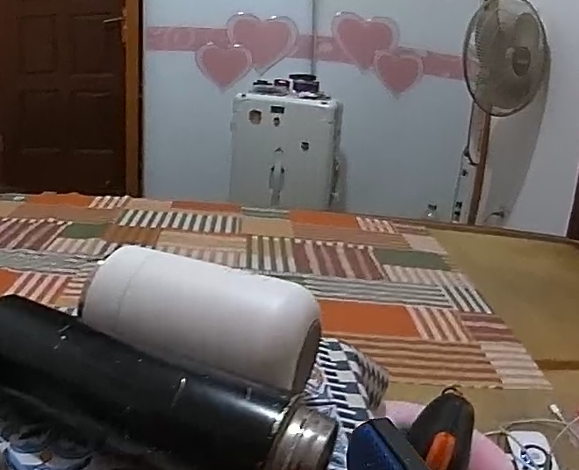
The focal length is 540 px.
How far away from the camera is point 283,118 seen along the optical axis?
183.3 cm

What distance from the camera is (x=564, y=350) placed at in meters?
0.88

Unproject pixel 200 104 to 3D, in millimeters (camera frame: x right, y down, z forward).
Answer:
(-346, -533, 2165)

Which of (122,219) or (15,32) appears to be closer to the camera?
(122,219)

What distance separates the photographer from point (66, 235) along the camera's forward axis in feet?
3.65

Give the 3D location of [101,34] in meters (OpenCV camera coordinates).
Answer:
(-0.901, -1.044, 2.529)

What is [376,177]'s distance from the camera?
7.577 ft

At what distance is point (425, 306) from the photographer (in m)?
0.98

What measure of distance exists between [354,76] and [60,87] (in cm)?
151.6

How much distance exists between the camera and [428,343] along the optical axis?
2.776 ft

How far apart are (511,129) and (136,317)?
6.877ft

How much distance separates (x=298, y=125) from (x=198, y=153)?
1.844 ft

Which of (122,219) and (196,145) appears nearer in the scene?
(122,219)

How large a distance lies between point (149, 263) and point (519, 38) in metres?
1.77

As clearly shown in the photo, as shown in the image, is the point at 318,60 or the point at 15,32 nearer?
the point at 318,60

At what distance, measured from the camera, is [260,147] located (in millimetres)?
1862

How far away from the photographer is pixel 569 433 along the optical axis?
24.99 inches

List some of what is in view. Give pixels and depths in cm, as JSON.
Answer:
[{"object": "black flask", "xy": [152, 395], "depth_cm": 23.4}]
